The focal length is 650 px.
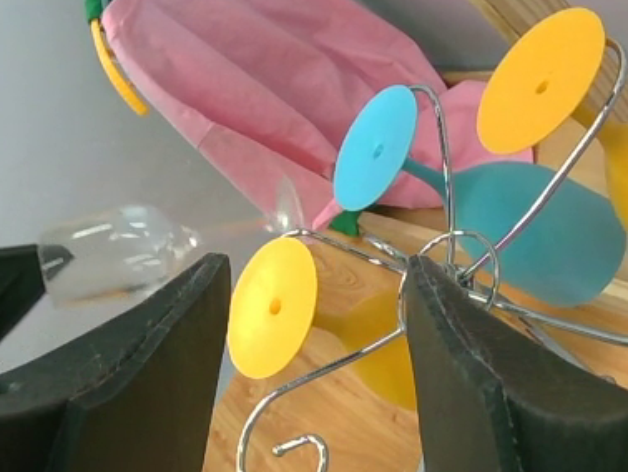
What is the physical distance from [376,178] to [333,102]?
484mm

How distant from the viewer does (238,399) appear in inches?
37.60

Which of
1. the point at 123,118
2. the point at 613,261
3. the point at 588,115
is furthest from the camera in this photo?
the point at 123,118

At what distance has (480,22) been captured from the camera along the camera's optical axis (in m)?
0.804

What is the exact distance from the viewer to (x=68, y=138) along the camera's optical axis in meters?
0.878

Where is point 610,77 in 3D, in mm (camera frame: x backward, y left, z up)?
(-254, -121, 65)

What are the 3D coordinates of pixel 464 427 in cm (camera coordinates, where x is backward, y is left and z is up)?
(-8.3, -1.9, -2.4)

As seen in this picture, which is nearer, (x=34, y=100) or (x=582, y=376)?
(x=582, y=376)

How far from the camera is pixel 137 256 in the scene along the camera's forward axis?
0.475 meters

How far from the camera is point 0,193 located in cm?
85.3

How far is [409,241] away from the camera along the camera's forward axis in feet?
2.541

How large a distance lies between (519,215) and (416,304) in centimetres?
25.2

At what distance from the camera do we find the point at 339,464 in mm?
746

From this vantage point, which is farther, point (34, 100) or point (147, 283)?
point (34, 100)

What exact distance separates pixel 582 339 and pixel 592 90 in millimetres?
391

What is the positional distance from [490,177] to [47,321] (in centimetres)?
74.3

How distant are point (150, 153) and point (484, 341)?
2.927ft

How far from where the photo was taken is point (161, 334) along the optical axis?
0.325 feet

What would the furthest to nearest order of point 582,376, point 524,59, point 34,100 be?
point 34,100
point 524,59
point 582,376

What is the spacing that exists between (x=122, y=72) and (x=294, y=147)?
19.7 cm

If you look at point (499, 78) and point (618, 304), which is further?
point (618, 304)

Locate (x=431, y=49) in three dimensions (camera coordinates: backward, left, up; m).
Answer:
(-0.945, -0.176, 0.281)

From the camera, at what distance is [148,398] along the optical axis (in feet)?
0.300
